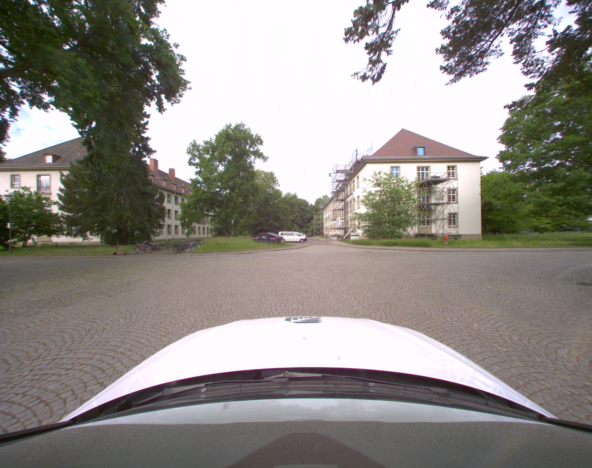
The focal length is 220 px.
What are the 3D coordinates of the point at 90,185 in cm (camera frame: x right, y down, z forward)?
(-2190, -485, 2314)

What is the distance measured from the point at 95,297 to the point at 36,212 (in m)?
28.0

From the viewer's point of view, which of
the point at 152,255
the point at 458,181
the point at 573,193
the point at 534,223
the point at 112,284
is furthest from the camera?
the point at 534,223

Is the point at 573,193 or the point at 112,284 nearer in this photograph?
the point at 112,284

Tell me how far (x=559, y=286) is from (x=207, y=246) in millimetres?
21918

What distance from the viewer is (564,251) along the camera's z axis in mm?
15136

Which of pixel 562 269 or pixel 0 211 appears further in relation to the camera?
pixel 0 211

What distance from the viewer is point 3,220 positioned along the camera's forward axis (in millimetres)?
21347

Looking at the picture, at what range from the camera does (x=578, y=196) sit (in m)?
18.7

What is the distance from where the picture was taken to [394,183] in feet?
89.8

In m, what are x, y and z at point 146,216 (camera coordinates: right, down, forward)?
(-18.43, -1.85, 26.52)

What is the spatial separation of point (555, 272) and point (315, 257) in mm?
10136

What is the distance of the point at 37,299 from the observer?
5.90m

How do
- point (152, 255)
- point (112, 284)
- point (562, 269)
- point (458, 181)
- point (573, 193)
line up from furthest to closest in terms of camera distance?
1. point (458, 181)
2. point (573, 193)
3. point (152, 255)
4. point (562, 269)
5. point (112, 284)

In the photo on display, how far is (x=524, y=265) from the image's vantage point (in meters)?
9.75

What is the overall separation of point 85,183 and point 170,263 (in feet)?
69.7

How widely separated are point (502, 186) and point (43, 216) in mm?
49948

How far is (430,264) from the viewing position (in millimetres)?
10267

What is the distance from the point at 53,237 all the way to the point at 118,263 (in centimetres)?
2405

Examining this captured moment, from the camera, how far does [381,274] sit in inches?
310

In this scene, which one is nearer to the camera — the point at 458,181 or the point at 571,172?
the point at 571,172

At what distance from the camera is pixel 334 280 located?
7.13 meters

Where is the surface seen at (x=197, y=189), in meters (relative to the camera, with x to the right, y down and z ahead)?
(-17.47, -7.20, 37.74)
